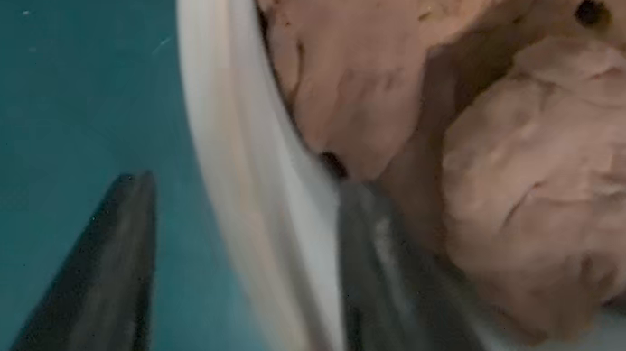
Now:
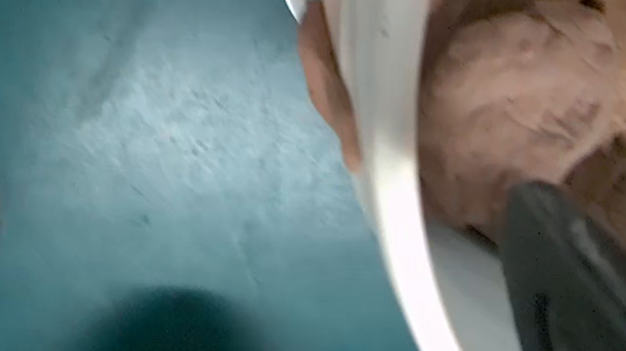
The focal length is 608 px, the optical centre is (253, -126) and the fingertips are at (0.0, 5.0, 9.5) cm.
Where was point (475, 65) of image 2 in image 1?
[474, 170]
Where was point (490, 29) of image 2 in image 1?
[475, 117]
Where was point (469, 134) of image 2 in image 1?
[513, 244]
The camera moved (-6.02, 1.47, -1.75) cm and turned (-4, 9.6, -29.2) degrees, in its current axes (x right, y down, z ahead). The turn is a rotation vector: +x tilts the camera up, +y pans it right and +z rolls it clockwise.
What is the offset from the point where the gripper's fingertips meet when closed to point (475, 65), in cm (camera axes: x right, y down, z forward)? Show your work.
Same point in image 1: (474, 170)
Lens distortion: small
Corrected for the turn = (474, 170) rotated by (4, -9.6, 29.2) degrees = (214, 155)
Shift in x = 214 − 475 = -261 px
Pixels from centre = 214 − 253 = -39 px
Depth = (focal length × move right − pixels from centre × move ahead) / shift = (608 × (-6.02) − (-39) × (-1.75)) / (-261) = (-3660.16 − 68.25) / (-261) = -3728.41 / (-261) = 14.3 cm
Right of the camera ≈ 5.2 cm
Down from the camera ≈ 4.2 cm
Offset = (right, down, depth) − fingertips = (5.2, 4.2, 14.3) − (0.0, 5.0, 9.5) = (5.2, -0.8, 4.8) cm
Between the fingers? no
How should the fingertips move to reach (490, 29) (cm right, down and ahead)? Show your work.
Same point in image 1: (475, 117)
Lens distortion: small
Corrected for the turn = (475, 117) rotated by (4, -9.6, 29.2) degrees = (239, 112)
Shift in x = 239 − 490 = -251 px
Pixels from centre = 239 − 253 = -14 px
Depth = (focal length × move right − pixels from centre × move ahead) / shift = (608 × (-6.02) − (-14) × (-1.75)) / (-251) = (-3660.16 − 24.5) / (-251) = -3684.66 / (-251) = 14.7 cm
Right of the camera ≈ 5.8 cm
Down from the camera ≈ 3.5 cm
Offset = (right, down, depth) − fingertips = (5.8, 3.5, 14.7) − (0.0, 5.0, 9.5) = (5.8, -1.5, 5.2) cm
Between the fingers? no
